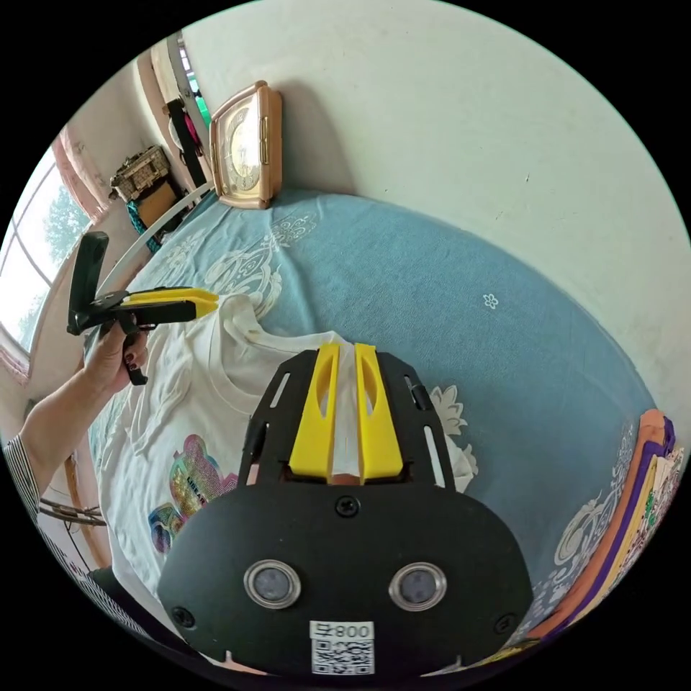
Please report the distance between the lens and point (320, 335). (in inches) Use a full sentence.
From the lens, point (320, 335) is about 9.8 inches away.

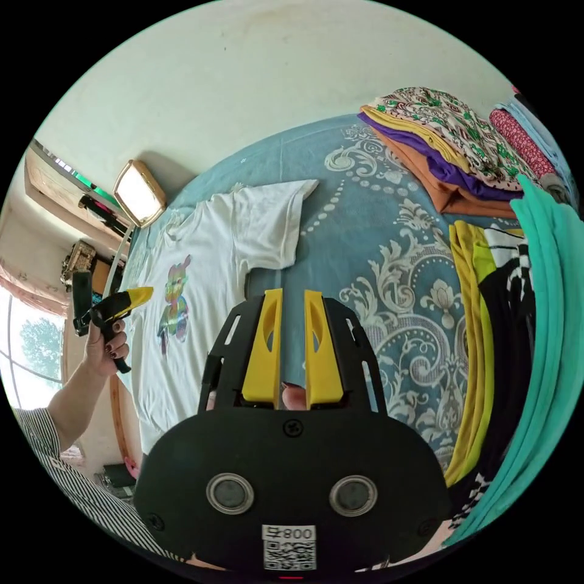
Please report the distance between the lens and point (187, 221). (in inches) Use a full sentence.
From the lens, point (187, 221) is about 20.0 inches away.

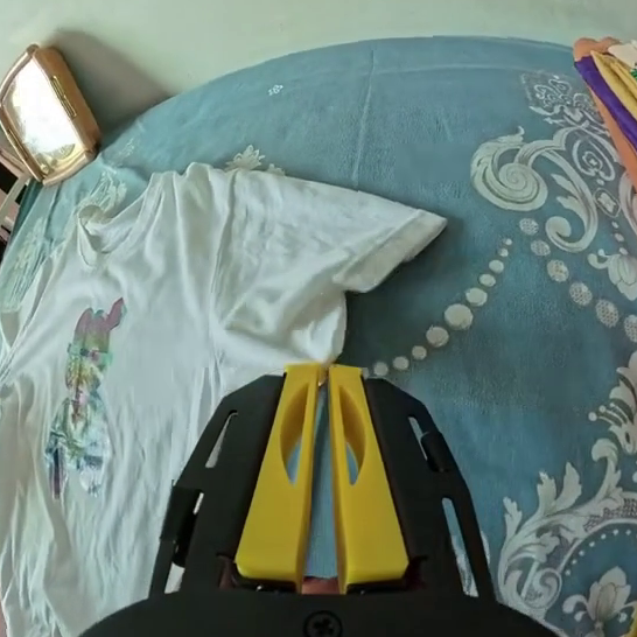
Please report the distance between the lens and point (296, 212). (in inches) Use a full sentence.
From the lens, point (296, 212) is about 13.6 inches away.

